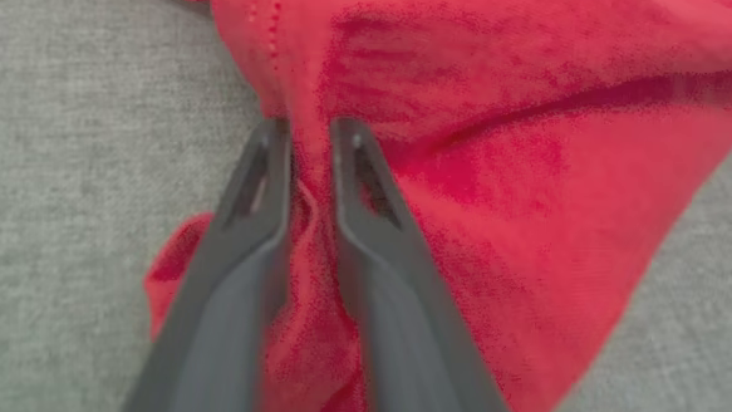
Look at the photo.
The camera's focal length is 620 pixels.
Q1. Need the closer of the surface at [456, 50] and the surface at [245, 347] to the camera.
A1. the surface at [245, 347]

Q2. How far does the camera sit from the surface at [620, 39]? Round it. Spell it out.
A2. eleven centimetres

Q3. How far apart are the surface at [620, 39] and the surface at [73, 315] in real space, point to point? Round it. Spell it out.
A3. eleven centimetres

